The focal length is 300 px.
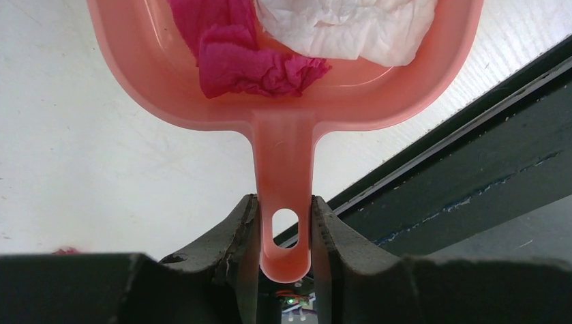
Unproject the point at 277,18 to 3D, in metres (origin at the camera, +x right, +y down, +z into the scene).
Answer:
(-0.003, -0.054, 0.113)

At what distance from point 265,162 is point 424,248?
304 millimetres

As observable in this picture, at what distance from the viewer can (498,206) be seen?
292mm

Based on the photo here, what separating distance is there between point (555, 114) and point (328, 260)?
255mm

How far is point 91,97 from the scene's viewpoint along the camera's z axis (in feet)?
0.759

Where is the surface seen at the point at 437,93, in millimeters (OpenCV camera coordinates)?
(59, -27, 113)

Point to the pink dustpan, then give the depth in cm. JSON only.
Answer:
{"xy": [283, 99], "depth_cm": 12.9}

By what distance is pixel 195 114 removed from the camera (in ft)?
0.410

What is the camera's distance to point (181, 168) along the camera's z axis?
0.919ft

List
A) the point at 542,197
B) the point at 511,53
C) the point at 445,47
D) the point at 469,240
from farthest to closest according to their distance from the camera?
the point at 469,240
the point at 542,197
the point at 511,53
the point at 445,47

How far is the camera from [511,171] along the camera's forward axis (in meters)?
0.261

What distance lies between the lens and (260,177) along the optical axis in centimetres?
13.1

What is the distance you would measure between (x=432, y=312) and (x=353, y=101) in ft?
0.355

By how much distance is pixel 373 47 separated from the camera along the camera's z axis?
11.7 cm

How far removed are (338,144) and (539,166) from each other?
0.180 m

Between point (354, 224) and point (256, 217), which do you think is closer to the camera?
point (256, 217)

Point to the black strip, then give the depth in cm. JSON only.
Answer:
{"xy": [474, 168], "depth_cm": 26.3}

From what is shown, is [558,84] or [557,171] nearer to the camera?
[558,84]

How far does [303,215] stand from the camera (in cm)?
13.9
